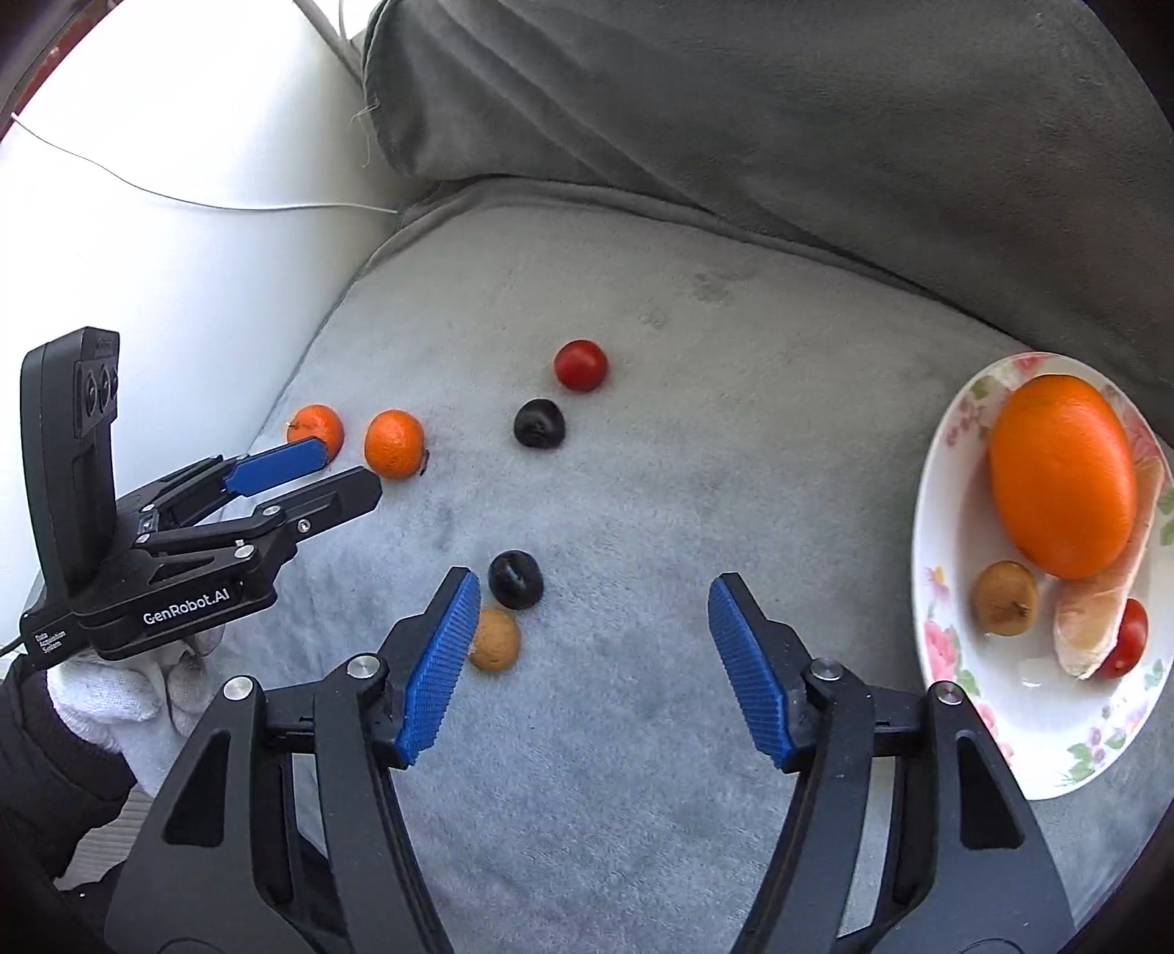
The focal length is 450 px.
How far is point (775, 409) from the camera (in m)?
0.181
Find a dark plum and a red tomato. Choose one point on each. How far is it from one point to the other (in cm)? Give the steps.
Dark plum: pixel (540, 424), depth ≈ 20.3 cm
Red tomato: pixel (580, 365), depth ≈ 20.4 cm
Difference across the image ≈ 3.3 cm
Depth difference = 20.4 − 20.3 = 0.1 cm
Straight-line distance = √(difference across the image² + depth difference²) = √(3.3² + 0.1²) = 3.3 cm
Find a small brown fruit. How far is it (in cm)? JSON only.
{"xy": [494, 639], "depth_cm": 16.6}
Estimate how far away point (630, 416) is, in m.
0.203
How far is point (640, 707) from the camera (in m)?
0.153
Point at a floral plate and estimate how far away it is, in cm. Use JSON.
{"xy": [954, 661], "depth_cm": 10.3}
